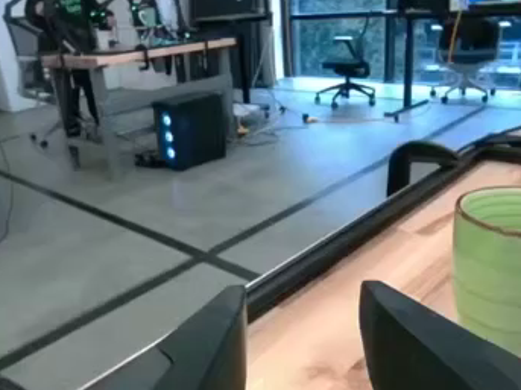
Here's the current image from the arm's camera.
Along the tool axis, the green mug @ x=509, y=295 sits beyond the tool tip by 19 centimetres.
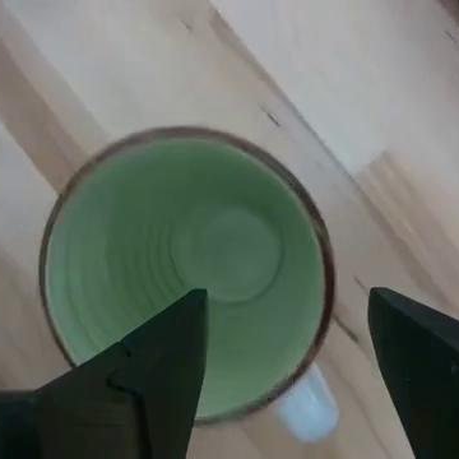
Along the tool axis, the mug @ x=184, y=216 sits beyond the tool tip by 10 centimetres.
